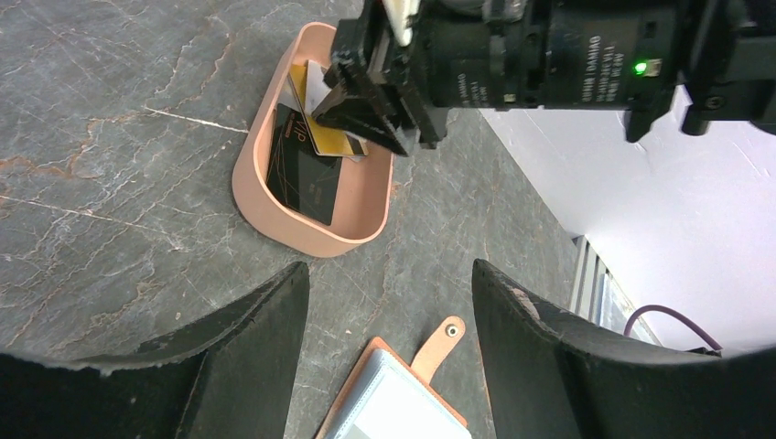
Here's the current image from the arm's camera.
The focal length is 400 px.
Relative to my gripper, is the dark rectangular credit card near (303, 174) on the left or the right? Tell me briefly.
For the dark rectangular credit card near (303, 174), it's left.
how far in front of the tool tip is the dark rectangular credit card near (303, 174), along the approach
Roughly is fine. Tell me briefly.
I'd say 13cm.
